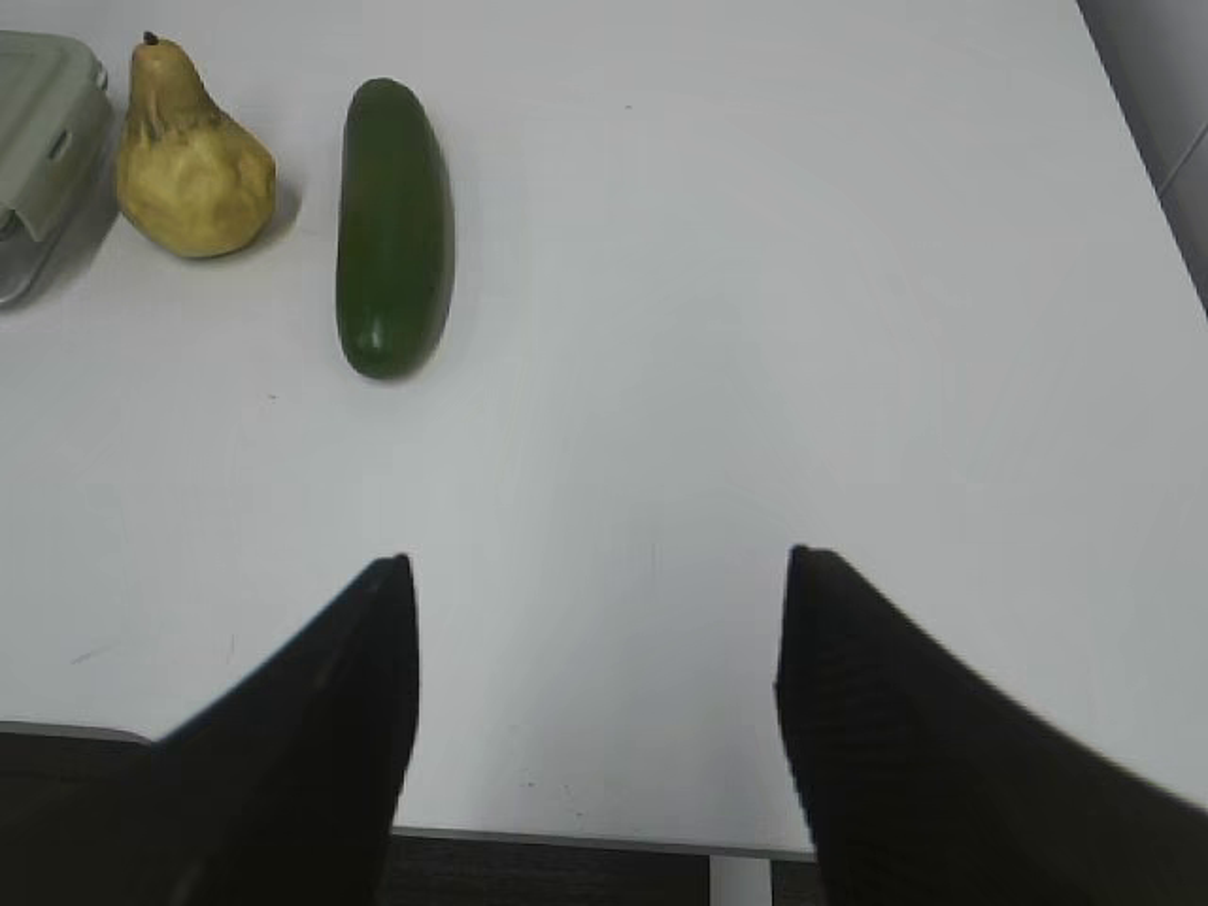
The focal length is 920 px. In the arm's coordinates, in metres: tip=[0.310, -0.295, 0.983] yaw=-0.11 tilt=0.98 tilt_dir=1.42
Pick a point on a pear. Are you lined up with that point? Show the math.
Pear: at (191, 159)
Going straight down, the gripper lands at: (550, 846)
Error right in the picture ≈ -0.155 m
Error up in the picture ≈ 0.262 m
Picture right, in the arm's axes = (cos(yaw), sin(yaw)) = (cos(-0.11), sin(-0.11)) = (0.994, -0.110)
Picture up, in the arm's axes = (-sin(yaw), cos(yaw)) = (0.110, 0.994)
Move = error right × picture right + error up × picture up = -0.155 × (0.994, -0.110) + 0.262 × (0.110, 0.994) = (-0.125, 0.277) m
Target = tip + move = (0.310, -0.295) + (-0.125, 0.277) = (0.185, -0.018) m
Length of the move = √((-0.125)² + 0.277²) = 0.304 m
Lined up (within 0.02 m)? 0.304 ≥ 0.02, so no
